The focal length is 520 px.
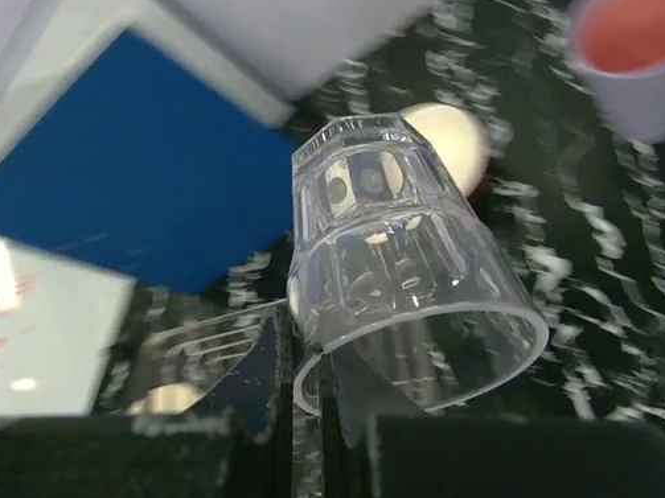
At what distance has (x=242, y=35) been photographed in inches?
23.69

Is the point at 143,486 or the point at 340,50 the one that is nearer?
the point at 143,486

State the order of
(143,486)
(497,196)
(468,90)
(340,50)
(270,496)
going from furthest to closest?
(340,50)
(468,90)
(497,196)
(270,496)
(143,486)

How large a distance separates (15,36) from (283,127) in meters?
0.316

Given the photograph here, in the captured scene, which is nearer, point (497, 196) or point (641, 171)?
point (641, 171)

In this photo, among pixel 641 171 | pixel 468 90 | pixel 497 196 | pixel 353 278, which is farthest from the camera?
pixel 468 90

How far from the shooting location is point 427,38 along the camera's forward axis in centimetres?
59.8

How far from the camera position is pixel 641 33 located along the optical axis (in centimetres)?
37.6

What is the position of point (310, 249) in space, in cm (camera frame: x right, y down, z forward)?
(-0.6, 0.0, 12.8)

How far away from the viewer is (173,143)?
469mm

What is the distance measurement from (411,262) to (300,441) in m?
0.471

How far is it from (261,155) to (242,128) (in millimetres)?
43

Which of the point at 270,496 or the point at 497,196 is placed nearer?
the point at 270,496

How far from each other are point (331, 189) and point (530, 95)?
0.444m

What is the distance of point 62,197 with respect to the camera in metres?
0.480

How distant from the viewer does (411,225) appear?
0.396ft

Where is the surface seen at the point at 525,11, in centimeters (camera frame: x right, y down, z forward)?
(19.9, -24.6, 54.0)

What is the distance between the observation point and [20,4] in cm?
50.3

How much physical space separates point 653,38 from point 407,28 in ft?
0.992

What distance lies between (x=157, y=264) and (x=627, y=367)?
0.498 metres

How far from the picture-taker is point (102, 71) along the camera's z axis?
387 mm

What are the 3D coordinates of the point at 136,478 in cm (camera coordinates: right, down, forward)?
(-1.3, 1.6, 3.4)

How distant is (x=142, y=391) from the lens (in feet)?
2.279
